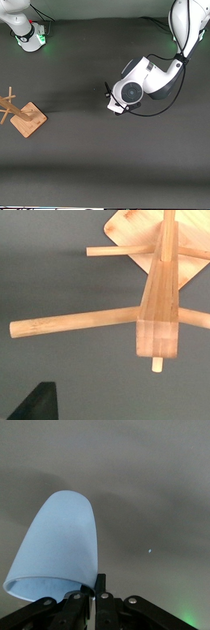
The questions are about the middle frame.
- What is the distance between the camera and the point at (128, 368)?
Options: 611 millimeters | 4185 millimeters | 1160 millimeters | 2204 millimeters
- 611 millimeters
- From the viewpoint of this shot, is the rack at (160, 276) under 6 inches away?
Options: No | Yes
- No
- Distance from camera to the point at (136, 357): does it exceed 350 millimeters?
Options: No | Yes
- Yes
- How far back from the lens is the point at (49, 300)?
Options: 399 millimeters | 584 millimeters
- 584 millimeters
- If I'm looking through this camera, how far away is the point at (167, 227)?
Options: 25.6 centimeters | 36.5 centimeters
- 25.6 centimeters
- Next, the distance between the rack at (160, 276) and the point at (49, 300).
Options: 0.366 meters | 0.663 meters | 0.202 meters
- 0.366 meters
